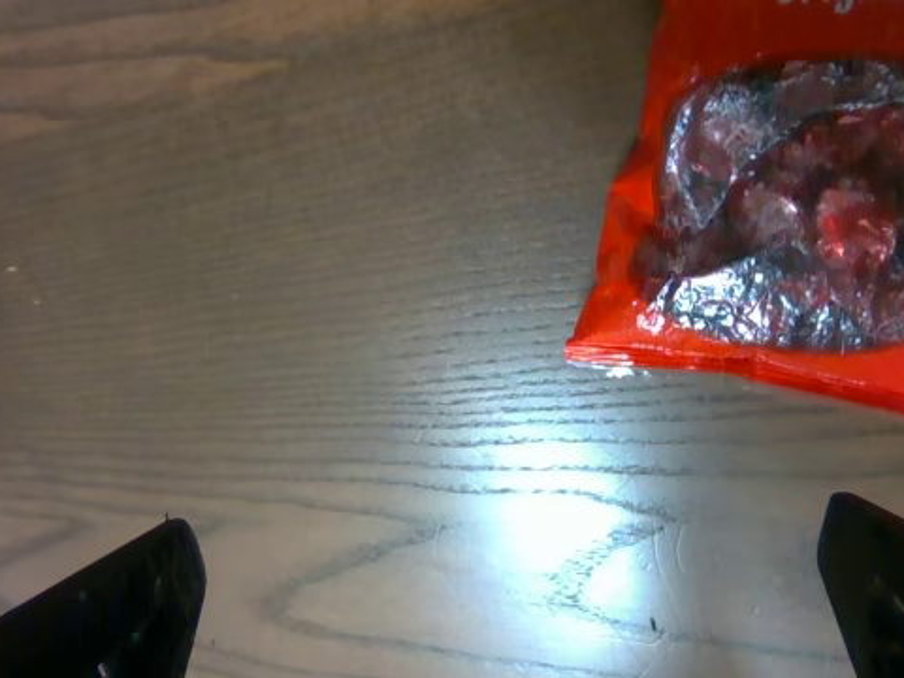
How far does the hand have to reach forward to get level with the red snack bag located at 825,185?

around 8.0 cm

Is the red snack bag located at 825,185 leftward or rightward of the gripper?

right

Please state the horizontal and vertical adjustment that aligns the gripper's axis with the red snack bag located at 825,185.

8.1 cm to the right and 4.3 cm up

